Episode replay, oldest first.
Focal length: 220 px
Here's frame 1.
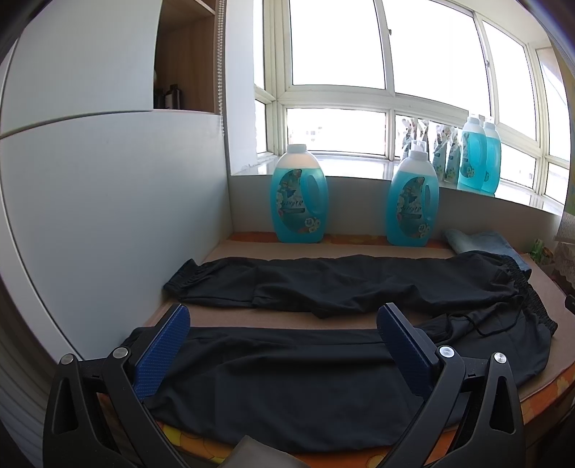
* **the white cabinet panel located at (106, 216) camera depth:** 262 mm
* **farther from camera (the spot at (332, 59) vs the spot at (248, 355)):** the spot at (332, 59)
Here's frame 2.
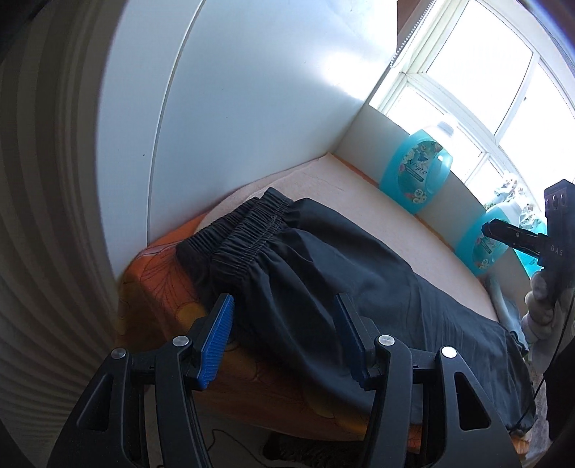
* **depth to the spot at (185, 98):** 102 mm
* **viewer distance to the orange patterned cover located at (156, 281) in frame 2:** 135 mm
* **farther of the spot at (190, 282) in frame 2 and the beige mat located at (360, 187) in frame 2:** the beige mat located at (360, 187) in frame 2
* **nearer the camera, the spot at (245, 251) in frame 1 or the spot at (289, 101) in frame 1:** the spot at (245, 251) in frame 1
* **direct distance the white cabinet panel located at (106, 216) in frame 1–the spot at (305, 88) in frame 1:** 1316 mm
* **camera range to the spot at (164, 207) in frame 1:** 407 mm
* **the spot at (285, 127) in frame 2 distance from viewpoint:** 260 mm
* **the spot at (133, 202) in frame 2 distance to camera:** 114 mm
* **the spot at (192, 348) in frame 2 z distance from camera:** 68 mm
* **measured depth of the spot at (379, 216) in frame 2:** 412 mm
